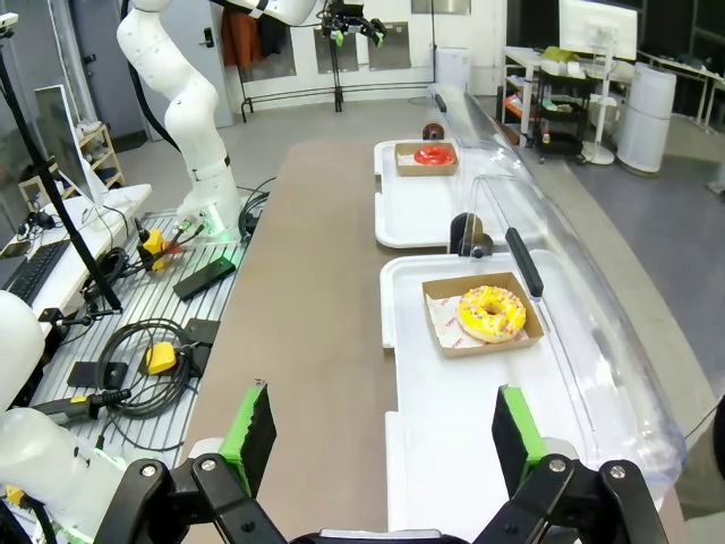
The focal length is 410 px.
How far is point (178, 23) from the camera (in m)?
2.977
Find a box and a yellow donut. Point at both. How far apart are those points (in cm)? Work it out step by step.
Box: pixel (438, 289), depth ~ 59.7 cm
Yellow donut: pixel (492, 314), depth ~ 54.3 cm
Offset in the image plane ~ 7.3 cm
Depth offset = 59.7 - 54.3 = 5.4 cm
Distance = sqrt(offset in the image plane**2 + depth offset**2) = sqrt(7.3**2 + 5.4**2) = 9.1 cm
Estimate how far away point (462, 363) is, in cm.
51.3
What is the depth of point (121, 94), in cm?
361.5
